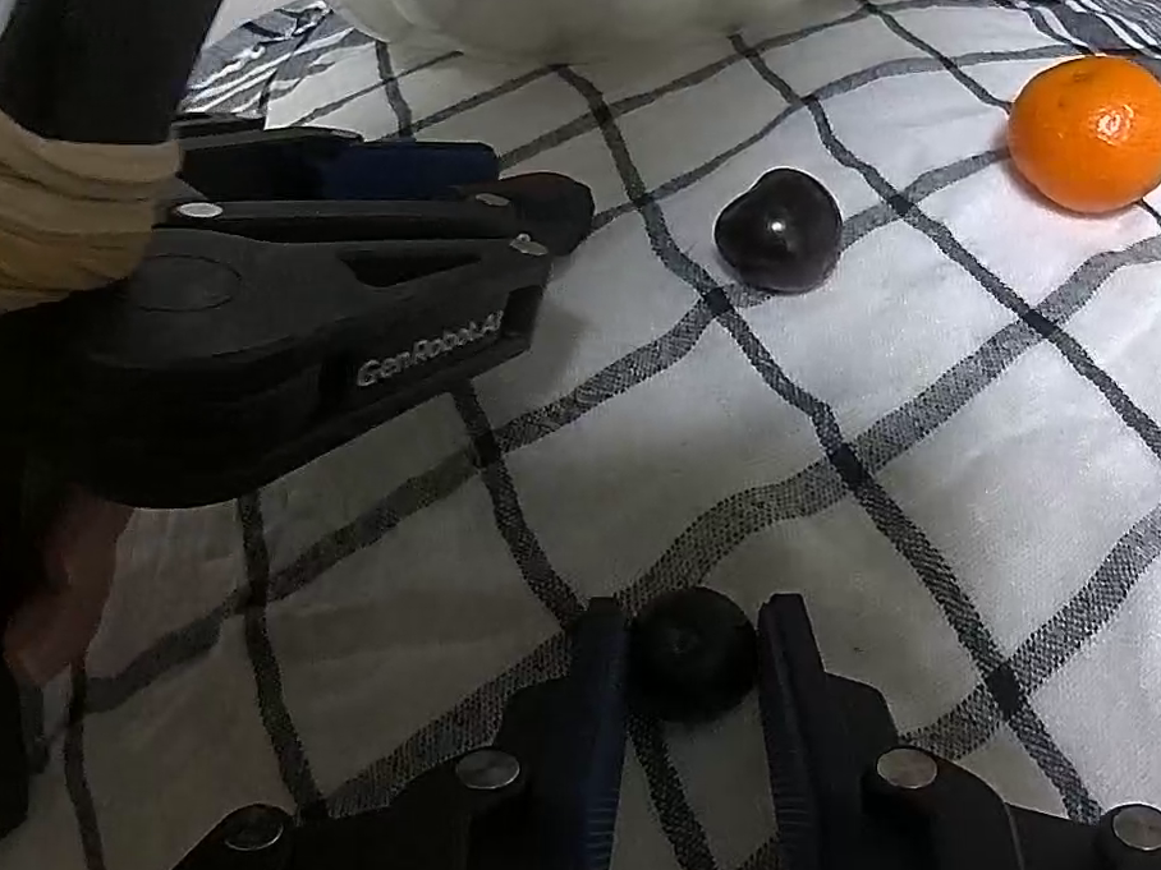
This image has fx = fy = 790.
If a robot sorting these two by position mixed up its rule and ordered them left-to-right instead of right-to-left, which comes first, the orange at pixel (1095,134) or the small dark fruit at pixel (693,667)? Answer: the small dark fruit
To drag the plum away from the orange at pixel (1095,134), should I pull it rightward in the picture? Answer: no
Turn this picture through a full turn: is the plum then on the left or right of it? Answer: right
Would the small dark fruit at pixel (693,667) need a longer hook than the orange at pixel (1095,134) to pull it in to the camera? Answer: no
